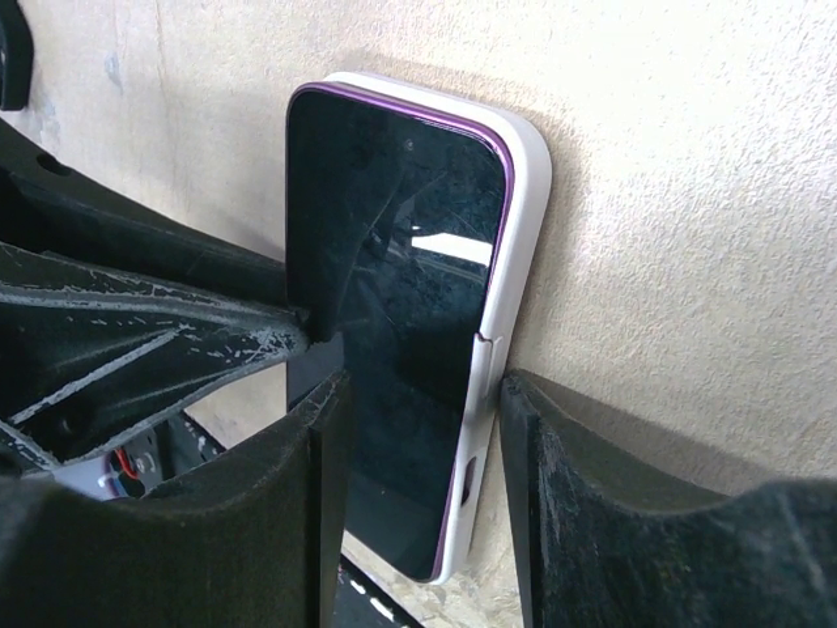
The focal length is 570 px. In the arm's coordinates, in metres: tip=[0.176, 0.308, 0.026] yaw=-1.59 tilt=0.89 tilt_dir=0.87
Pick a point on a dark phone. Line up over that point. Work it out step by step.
Dark phone: at (396, 182)
Spot straight below the gripper: (431, 379)
Error right in the picture ≈ -0.008 m
Error up in the picture ≈ 0.050 m
Picture right, in the arm's axes = (cos(yaw), sin(yaw)) = (cos(-1.59), sin(-1.59)) = (-0.019, -1.000)
Picture up, in the arm's axes = (-sin(yaw), cos(yaw)) = (1.000, -0.019)
Move = error right × picture right + error up × picture up = -0.008 × (-0.019, -1.000) + 0.050 × (1.000, -0.019) = (0.050, 0.007) m
Target = tip + move = (0.176, 0.308) + (0.050, 0.007) = (0.226, 0.315) m
Distance to move = √(0.050² + 0.007²) = 0.050 m
Lined up before the move (within 0.02 m)? 0.050 ≥ 0.02, so no
